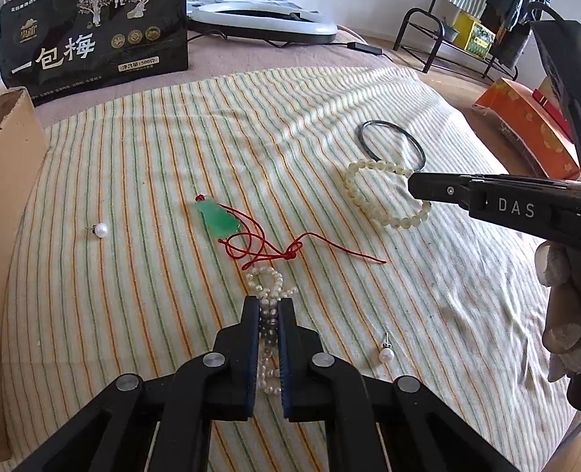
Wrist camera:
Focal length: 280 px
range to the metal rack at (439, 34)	1160 millimetres
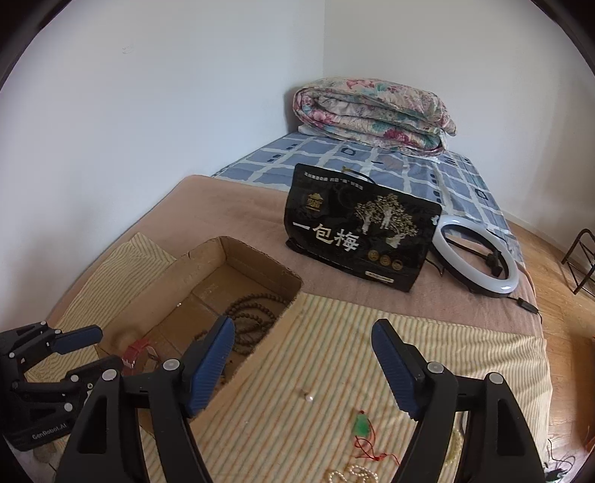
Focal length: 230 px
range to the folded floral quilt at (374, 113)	873 millimetres
